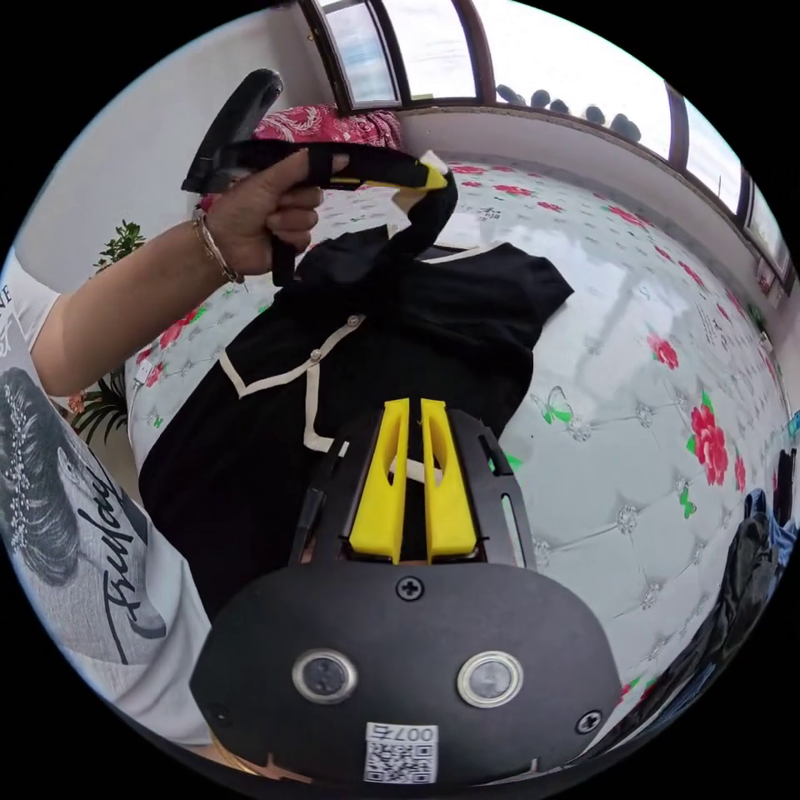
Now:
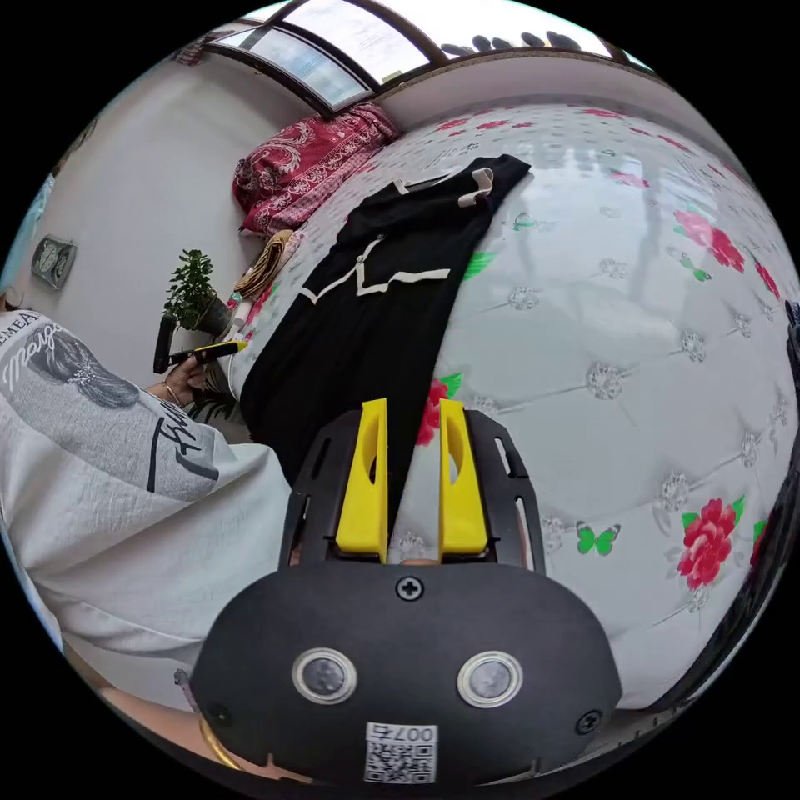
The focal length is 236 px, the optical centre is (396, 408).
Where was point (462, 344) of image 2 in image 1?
hidden
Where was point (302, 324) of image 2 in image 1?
[221, 426]
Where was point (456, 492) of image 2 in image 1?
moved
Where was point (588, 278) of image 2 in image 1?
[585, 540]
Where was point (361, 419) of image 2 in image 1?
moved
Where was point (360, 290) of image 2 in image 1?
[306, 427]
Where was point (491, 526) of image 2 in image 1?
on the gripper
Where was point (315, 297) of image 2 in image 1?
[242, 385]
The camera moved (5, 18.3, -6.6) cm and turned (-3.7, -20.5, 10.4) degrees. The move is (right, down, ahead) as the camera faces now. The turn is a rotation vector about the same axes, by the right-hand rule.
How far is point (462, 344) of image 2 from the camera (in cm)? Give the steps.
Same point in image 1: hidden, so can't triangulate
Depth ≈ 19.2 cm
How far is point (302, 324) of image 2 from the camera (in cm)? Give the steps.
Same point in image 1: (221, 426)
Lens distortion: too large to triangulate
Depth ≈ 38.4 cm
